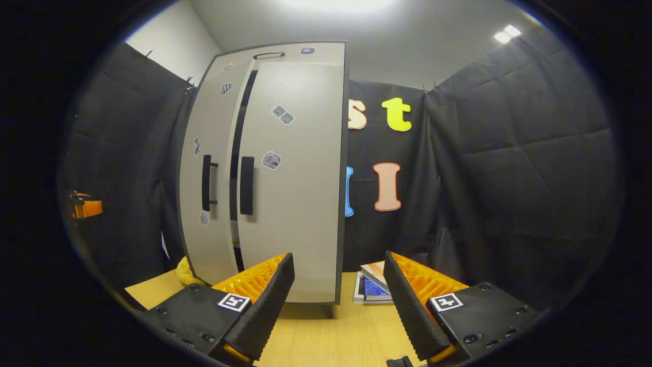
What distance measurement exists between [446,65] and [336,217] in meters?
1.403

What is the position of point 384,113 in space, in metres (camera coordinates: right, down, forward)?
(0.367, -0.507, 1.057)

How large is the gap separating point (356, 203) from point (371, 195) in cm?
10.4

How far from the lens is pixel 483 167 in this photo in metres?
0.574

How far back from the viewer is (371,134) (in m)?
1.054

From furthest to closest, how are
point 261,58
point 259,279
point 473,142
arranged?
1. point 473,142
2. point 261,58
3. point 259,279

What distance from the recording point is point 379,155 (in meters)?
1.048

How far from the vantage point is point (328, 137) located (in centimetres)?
42.9

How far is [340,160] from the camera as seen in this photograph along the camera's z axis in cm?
44.1

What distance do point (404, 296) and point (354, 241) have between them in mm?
1010

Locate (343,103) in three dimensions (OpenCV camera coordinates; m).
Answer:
(0.043, -0.238, 0.439)

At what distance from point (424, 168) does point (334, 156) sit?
822mm

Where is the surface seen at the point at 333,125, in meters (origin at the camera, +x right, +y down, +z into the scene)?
(0.016, -0.163, 0.432)

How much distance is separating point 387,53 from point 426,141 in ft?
2.794

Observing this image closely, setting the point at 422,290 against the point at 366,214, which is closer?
the point at 422,290

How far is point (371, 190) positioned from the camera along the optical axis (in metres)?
1.041

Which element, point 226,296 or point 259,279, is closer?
point 226,296

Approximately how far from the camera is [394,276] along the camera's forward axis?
0.360 feet

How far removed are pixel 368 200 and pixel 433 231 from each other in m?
0.482

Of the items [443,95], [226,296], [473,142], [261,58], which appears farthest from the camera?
[443,95]

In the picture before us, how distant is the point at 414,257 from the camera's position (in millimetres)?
986

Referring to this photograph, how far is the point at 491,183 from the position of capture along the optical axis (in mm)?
525

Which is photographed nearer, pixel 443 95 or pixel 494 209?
pixel 494 209
